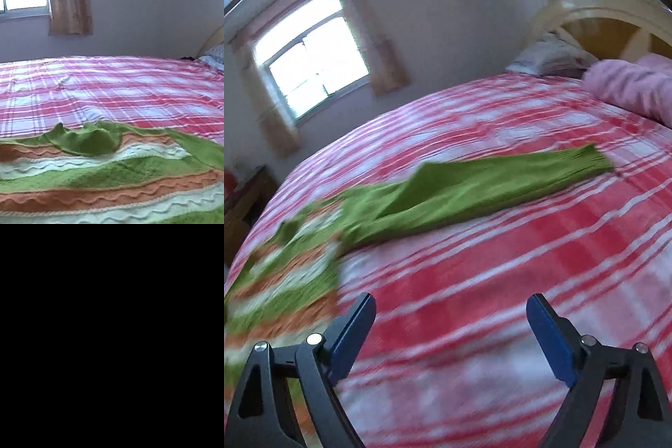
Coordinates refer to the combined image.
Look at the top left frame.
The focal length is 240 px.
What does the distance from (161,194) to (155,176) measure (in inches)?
1.42

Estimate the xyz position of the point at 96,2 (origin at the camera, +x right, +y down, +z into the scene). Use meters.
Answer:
(-0.057, -1.021, 2.035)

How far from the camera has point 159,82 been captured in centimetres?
88.4

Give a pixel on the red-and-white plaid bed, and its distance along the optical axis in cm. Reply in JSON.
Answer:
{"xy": [36, 88], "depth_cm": 72.6}

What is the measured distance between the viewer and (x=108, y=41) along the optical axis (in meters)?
2.194

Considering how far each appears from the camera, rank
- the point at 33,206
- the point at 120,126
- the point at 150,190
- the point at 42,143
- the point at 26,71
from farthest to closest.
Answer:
the point at 26,71 → the point at 120,126 → the point at 42,143 → the point at 150,190 → the point at 33,206

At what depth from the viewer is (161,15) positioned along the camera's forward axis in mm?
2239

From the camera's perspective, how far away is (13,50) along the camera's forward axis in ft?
6.476

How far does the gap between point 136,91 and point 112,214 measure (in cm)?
52.3

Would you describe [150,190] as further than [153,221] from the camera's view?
Yes

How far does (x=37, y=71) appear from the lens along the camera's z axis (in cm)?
100.8

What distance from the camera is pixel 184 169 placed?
360 millimetres

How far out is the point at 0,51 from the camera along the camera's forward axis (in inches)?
76.10

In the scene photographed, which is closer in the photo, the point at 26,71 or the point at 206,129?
the point at 206,129

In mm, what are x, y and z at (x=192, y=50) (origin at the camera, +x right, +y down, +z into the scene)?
(810, -621, 2172)

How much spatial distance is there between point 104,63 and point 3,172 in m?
0.952

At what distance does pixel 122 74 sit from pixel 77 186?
0.737m

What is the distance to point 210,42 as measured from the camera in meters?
1.827
